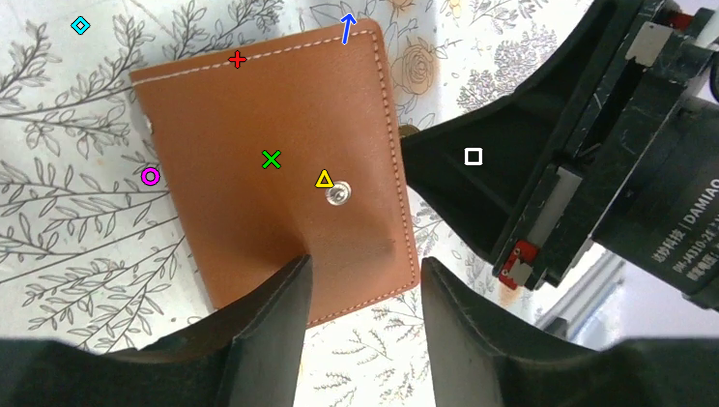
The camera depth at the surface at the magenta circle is 14.3 centimetres.
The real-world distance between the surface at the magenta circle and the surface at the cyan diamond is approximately 4.8 centimetres.
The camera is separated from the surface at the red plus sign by 12.4 centimetres.
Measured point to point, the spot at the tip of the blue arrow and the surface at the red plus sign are 8.5 centimetres apart.
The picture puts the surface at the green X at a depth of 13.6 centimetres.
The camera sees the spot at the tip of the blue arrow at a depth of 19.0 centimetres.
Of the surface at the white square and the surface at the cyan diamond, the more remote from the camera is the surface at the white square.
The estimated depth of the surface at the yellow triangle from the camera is 14.3 centimetres.
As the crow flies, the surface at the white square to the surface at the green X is 8.4 centimetres.
